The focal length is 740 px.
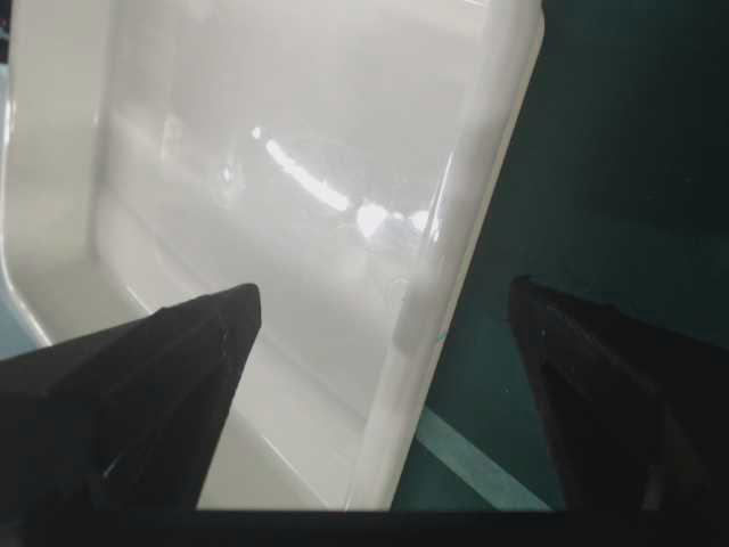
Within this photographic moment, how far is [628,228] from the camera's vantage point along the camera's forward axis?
159mm

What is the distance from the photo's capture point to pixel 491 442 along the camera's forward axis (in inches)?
7.72

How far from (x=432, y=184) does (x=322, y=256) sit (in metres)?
0.053

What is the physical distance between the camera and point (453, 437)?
0.206 meters

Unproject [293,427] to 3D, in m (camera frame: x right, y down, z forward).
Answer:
(-0.024, 0.051, 0.262)

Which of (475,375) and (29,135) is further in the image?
(29,135)

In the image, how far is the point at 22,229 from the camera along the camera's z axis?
362 mm

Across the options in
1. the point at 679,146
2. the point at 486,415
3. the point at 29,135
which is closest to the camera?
the point at 679,146

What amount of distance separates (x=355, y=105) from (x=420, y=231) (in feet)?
0.146

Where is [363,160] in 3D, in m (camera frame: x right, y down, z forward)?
(0.001, -0.037, 0.218)

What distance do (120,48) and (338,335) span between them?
18.1 cm

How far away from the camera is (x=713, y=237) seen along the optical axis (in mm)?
147

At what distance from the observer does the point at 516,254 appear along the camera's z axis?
0.182m

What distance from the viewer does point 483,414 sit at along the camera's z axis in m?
0.197

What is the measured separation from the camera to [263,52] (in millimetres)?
249

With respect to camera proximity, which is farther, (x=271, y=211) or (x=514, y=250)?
(x=271, y=211)

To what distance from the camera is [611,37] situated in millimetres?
158

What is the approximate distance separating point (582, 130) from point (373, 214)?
7.1 centimetres

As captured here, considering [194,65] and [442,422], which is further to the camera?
[194,65]

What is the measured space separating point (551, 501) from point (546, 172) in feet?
0.266

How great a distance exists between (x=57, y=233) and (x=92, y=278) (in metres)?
0.029

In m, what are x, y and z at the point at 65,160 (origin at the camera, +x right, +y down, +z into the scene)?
(-0.142, -0.060, 0.356)

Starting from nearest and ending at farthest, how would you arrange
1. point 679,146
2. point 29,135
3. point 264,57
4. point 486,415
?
point 679,146
point 486,415
point 264,57
point 29,135
